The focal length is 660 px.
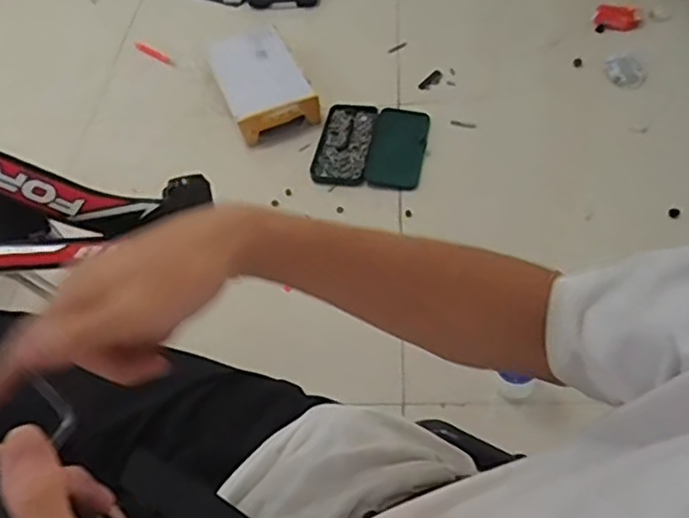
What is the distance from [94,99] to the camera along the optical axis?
6.058 feet

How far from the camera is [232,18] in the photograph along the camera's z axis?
1753 millimetres

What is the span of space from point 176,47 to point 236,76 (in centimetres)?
23.8

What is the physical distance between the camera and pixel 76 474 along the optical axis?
0.967 feet

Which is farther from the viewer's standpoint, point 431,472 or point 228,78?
point 228,78

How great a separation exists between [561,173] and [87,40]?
1.39 metres

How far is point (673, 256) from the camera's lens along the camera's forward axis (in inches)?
13.59

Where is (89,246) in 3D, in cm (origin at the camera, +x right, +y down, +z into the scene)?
(-32.8, -1.6, 84.9)

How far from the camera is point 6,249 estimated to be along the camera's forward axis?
81.5cm

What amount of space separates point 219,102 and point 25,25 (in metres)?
0.89

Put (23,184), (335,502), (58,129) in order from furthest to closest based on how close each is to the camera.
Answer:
(58,129) → (23,184) → (335,502)

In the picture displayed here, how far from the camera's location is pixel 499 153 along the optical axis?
1525 millimetres

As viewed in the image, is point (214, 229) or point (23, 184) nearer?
point (214, 229)

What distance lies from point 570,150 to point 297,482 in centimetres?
123.4

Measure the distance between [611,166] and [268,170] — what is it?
0.76 meters

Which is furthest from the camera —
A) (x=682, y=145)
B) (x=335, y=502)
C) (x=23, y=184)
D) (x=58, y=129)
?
(x=58, y=129)

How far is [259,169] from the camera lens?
151.7 centimetres

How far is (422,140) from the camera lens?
1.47 metres

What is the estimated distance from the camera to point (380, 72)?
173.0 cm

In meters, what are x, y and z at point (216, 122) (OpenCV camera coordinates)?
(-0.309, -0.330, 1.602)

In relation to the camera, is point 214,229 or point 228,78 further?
point 228,78

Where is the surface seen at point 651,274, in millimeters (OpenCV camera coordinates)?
(160, 8, 345)

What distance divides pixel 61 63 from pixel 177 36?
1.339 feet
